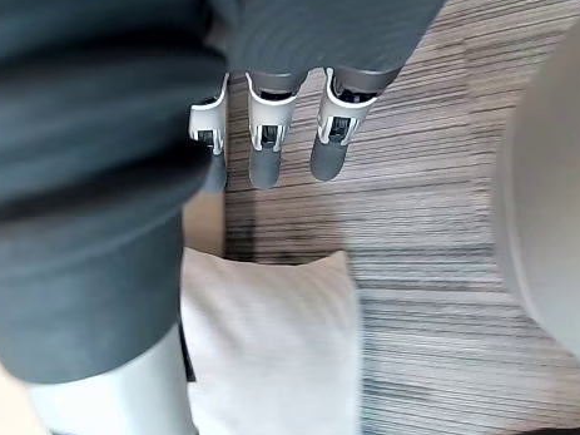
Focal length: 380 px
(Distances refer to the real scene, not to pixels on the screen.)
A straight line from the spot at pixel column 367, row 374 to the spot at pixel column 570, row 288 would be 17.3 in long.
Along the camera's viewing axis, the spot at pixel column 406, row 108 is 22.6 in out.
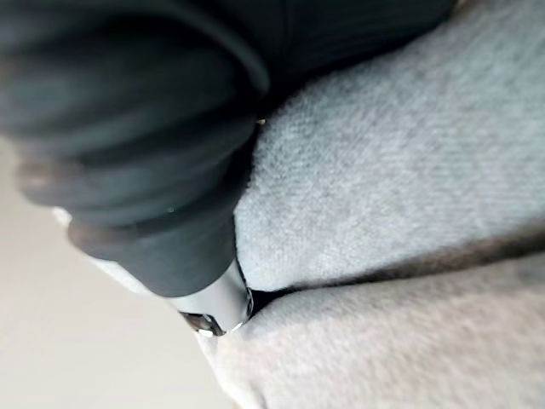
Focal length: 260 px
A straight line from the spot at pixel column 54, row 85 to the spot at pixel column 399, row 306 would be 3.4 in long.
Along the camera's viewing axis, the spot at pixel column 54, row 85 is 1.4 in out.
